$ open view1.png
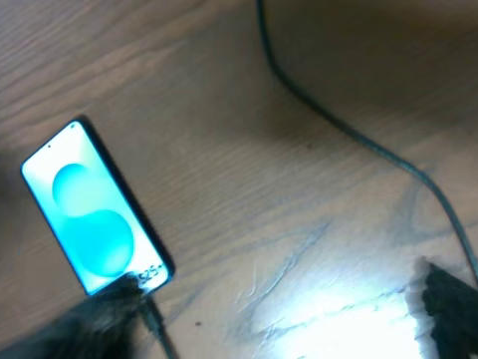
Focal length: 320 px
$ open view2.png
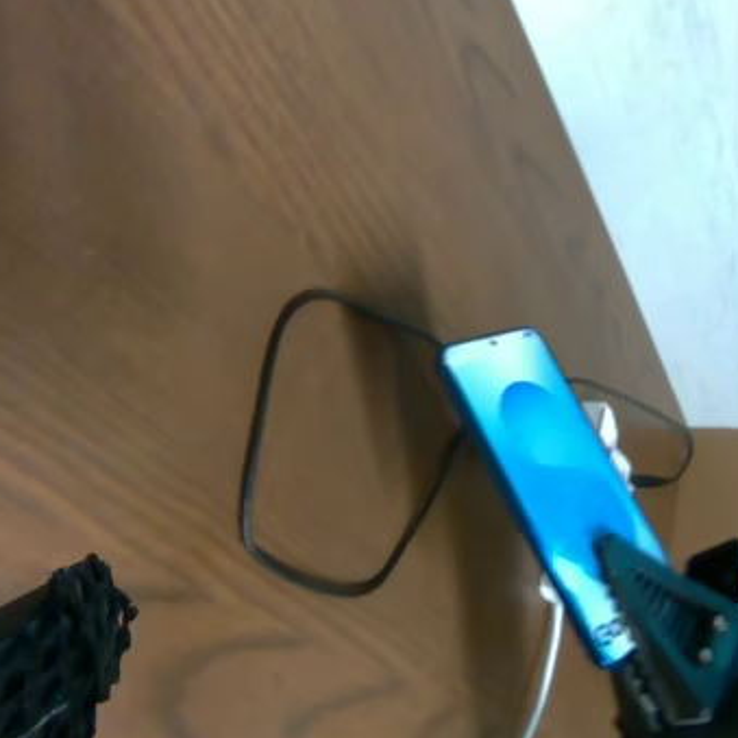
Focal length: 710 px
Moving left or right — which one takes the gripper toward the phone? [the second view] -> right
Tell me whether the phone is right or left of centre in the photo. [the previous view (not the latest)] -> left
